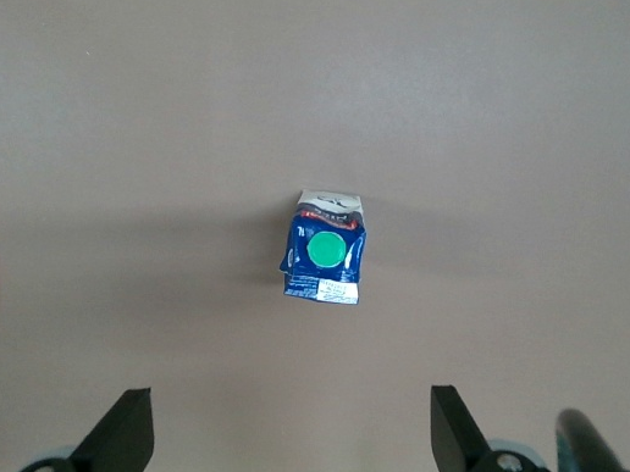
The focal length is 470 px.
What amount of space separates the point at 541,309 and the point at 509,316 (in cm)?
4.4

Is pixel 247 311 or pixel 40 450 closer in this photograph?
pixel 247 311

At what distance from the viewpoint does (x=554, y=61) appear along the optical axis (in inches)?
22.95

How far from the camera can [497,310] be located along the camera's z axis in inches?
25.39

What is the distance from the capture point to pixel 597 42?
1.895 ft

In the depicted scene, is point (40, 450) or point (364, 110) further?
point (40, 450)

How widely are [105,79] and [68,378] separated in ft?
1.368

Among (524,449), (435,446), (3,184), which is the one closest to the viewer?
(435,446)

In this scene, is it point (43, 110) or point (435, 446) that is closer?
point (435, 446)

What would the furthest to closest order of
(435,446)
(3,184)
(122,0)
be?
(3,184)
(122,0)
(435,446)

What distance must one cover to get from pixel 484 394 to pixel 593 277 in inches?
8.72

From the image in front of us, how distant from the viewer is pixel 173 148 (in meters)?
0.613

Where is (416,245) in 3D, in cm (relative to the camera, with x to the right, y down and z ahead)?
(13.6, 1.3, 63.0)

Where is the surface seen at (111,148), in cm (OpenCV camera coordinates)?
(-26.5, -11.5, 61.4)

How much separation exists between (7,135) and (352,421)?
60.5 cm

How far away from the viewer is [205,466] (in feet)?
2.290

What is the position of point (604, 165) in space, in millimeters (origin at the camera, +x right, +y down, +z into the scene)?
(380, -93, 606)

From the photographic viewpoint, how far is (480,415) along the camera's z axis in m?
0.674

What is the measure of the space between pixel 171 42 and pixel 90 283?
33.9 cm

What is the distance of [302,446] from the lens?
27.13 inches

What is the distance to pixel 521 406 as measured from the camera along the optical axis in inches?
26.40

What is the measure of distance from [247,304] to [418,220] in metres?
0.257

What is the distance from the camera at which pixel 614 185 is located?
0.610 meters
